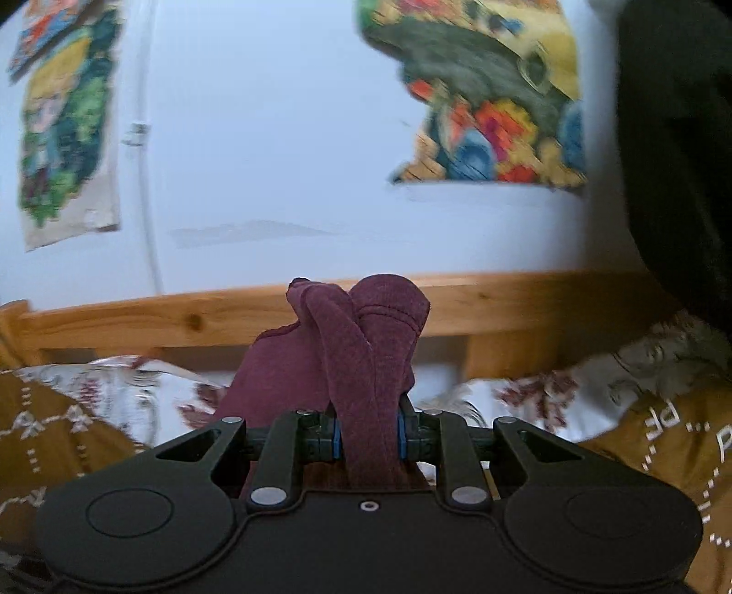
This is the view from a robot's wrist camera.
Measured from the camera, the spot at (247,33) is 281 mm away.
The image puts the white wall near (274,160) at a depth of 340 mm.
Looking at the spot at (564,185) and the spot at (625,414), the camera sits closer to the spot at (625,414).
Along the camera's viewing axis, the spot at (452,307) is 318 mm out.
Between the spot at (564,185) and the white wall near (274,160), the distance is 335 mm.
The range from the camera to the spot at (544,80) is 294 mm.
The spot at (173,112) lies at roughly 312 mm from the camera.
